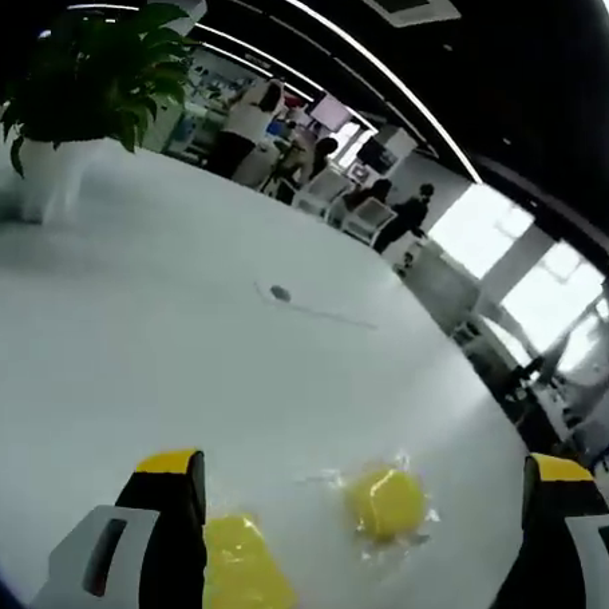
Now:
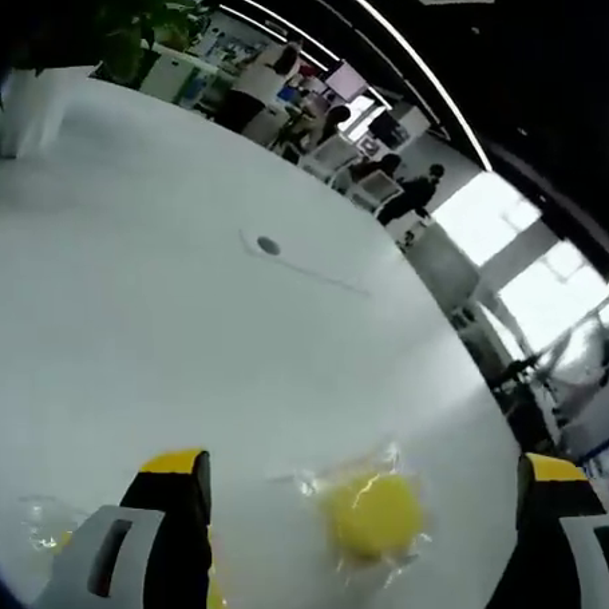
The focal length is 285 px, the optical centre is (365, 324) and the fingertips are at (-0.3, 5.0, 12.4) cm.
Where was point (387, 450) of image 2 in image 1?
[396, 453]
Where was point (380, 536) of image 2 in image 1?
[394, 519]
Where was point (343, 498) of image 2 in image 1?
[362, 489]
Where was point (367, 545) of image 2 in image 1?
[384, 528]
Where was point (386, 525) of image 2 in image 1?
[398, 510]
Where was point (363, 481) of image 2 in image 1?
[377, 475]
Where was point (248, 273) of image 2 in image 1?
[267, 320]
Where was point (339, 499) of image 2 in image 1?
[359, 490]
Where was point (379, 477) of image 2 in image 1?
[390, 472]
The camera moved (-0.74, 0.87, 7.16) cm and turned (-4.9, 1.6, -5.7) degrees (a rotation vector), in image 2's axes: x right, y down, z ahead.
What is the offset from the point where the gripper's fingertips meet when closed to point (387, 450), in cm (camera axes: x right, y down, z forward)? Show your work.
In image 1: (396, 453)
Lens distortion: too large to triangulate
Estimated depth: about 30.4 cm
Right of the camera: about 2.5 cm
Down from the camera: about 14.5 cm
From the fingertips = (right, down, depth) - fingertips = (2.5, 14.5, 30.4) - (-0.3, 5.0, 12.4) = (2.8, 9.5, 18.0) cm
Would closing now pinch that exact spot? no
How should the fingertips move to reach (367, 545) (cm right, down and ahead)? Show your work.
In image 1: (384, 528)
Lens distortion: too large to triangulate
Estimated depth: about 15.9 cm
Right of the camera: about 0.1 cm
Down from the camera: about 15.9 cm
From the fingertips = (right, down, depth) - fingertips = (0.1, 15.9, 15.9) - (-0.3, 5.0, 12.4) = (0.4, 10.9, 3.5) cm
Would closing now pinch that exact spot? no
